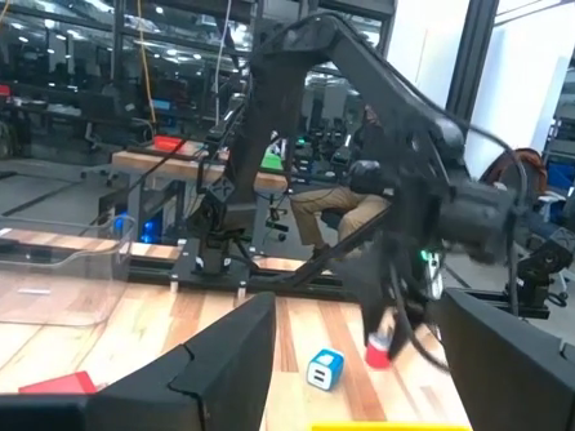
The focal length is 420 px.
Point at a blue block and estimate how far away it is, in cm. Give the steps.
Position in the image: (326, 363)
Endpoints: (317, 385), (334, 351)
Apparent span = √((334 - 317)² + (385 - 351)²) = 38 px
True span ≈ 4.5 cm
Depth = focal length · true span / apparent span = 420 · 4.5 / 38 = 49.7 cm
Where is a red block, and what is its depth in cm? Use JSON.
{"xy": [74, 382], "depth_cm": 38.8}
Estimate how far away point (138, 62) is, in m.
4.135
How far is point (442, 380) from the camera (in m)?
0.558
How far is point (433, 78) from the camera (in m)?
4.426
